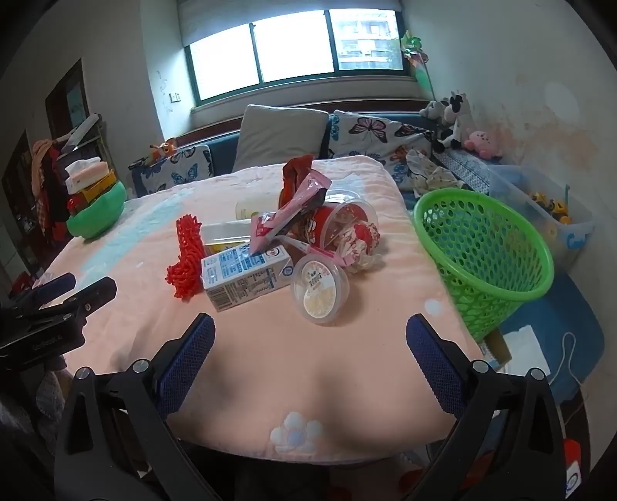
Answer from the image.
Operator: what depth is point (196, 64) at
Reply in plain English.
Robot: The depth is 158.3 cm.
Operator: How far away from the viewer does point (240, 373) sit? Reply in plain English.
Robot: Somewhere near 19.9 cm.
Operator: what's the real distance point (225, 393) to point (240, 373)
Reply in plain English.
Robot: About 2.5 cm.
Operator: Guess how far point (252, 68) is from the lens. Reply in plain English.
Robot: Roughly 167.4 cm from the viewpoint.
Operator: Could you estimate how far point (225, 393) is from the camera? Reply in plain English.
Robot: Estimated at 18.2 cm.
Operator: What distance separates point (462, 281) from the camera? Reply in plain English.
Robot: Depth: 23.7 cm.
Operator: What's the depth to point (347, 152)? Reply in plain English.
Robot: The depth is 120.6 cm.
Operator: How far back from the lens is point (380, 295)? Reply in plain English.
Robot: Roughly 25.4 cm from the viewpoint.
